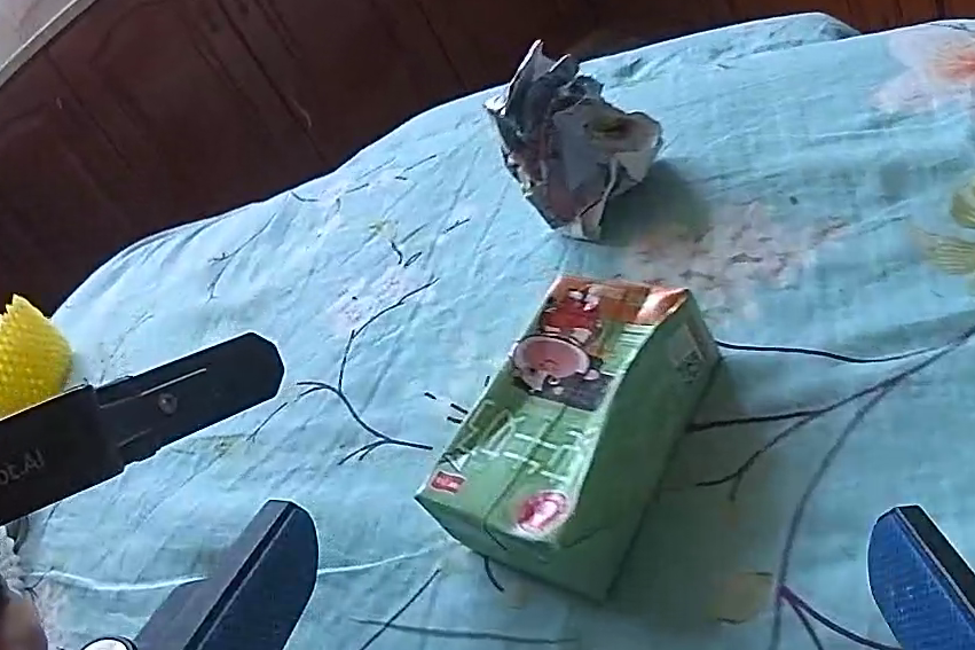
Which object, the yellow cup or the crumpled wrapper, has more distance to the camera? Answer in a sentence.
That's the yellow cup.
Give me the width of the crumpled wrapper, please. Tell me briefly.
Close to 6.1 cm.
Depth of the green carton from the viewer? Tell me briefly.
Estimated at 17.4 cm.
